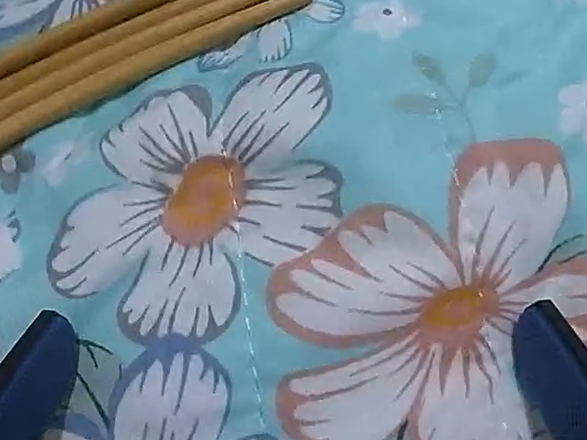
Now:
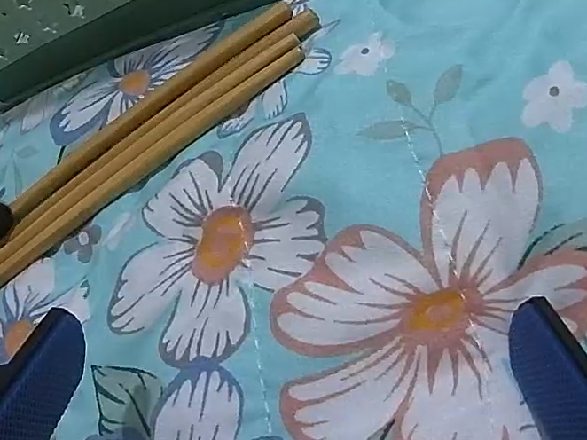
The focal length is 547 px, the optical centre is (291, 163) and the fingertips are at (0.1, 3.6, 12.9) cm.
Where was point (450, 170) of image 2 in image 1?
[481, 161]
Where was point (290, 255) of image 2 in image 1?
[293, 224]
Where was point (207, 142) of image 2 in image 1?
[185, 74]
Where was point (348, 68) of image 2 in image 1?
[368, 27]
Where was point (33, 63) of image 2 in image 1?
out of view
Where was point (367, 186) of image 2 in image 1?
[392, 162]
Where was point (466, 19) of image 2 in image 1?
[495, 8]
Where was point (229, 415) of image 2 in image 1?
[213, 408]
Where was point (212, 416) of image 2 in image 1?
[191, 408]
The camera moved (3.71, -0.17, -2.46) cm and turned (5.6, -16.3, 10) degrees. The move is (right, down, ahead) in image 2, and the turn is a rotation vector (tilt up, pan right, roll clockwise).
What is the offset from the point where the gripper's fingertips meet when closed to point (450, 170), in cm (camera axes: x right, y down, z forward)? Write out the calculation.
Same point in image 1: (481, 161)
Lens distortion: small
Without the rotation = (481, 161) rotated by (-5.6, 16.3, -10) degrees = (681, 165)
Shift in x = 681 - 450 = 231 px
Pixels from centre = 681 - 291 = 390 px
Depth = (focal length × move right - pixels from centre × move ahead) / shift = (547 × 3.71 - 390 × (-2.46)) / 231 = (2029.37 - (-959.4)) / 231 = 2988.77 / 231 = 12.9 cm
Right of the camera ≈ 3.9 cm
Down from the camera ≈ 0.2 cm
From the fingertips = (right, down, depth) - fingertips = (3.9, 0.2, 12.9) - (0.1, 3.6, 12.9) = (3.8, -3.4, 0.0) cm
Is that point where the fingertips would close? no
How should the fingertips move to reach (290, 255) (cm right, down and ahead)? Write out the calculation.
Same point in image 1: (293, 224)
Lens distortion: small
Without the rotation = (293, 224) rotated by (-5.6, 16.3, -10) degrees = (470, 268)
Shift in x = 470 - 290 = 180 px
Pixels from centre = 470 - 291 = 179 px
Depth = (focal length × move right - pixels from centre × move ahead) / shift = (547 × 3.71 - 179 × (-2.46)) / 180 = (2029.37 - (-440.34)) / 180 = 2469.71 / 180 = 13.7 cm
Right of the camera = (x - centre x) × depth / focal length = (290 - 291) × 13.7 / 547 = 0.0 cm
Down from the camera = (y - centre y) × depth / focal length = (255 - 163) × 13.7 / 547 = 2.3 cm
From the fingertips = (right, down, depth) - fingertips = (0.0, 2.3, 13.7) - (0.1, 3.6, 12.9) = (-0.1, -1.3, 0.8) cm
Is that point where the fingertips would close? maybe
